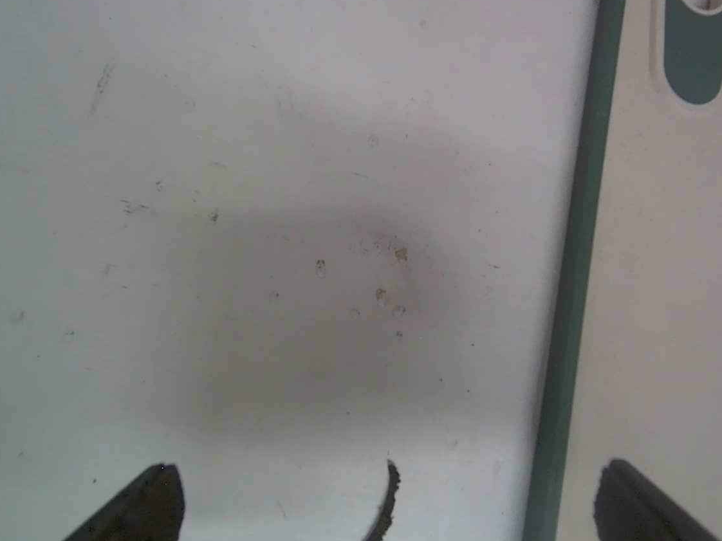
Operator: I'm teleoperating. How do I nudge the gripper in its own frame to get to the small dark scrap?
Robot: left: 0.1 centimeters, down: 4.5 centimeters and forward: 2.2 centimeters
